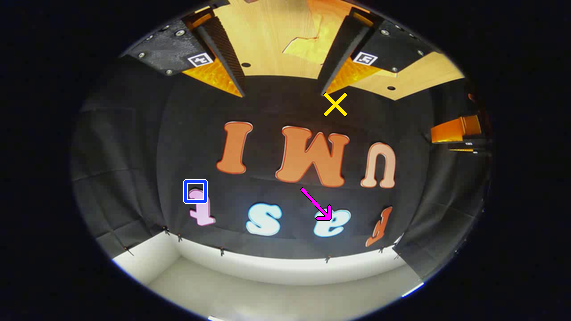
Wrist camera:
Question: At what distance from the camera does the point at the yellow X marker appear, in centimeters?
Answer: 65.1 cm

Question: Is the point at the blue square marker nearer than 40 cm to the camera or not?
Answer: nope

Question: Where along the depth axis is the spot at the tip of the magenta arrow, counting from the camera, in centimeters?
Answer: 70.9 cm

